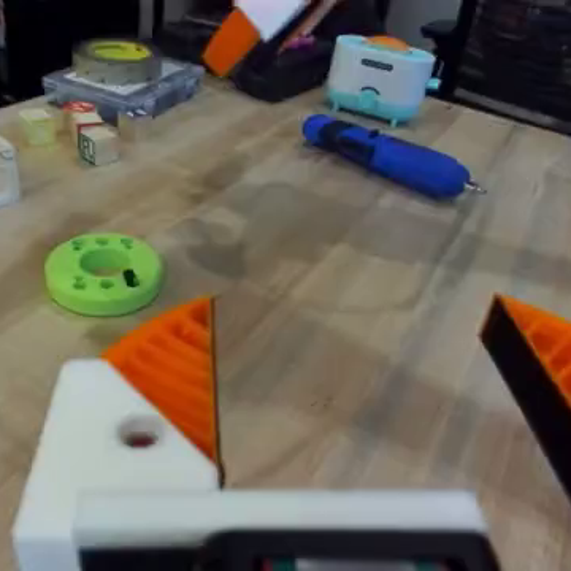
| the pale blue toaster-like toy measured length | 5.2 inches. |
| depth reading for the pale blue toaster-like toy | 30.2 inches. |
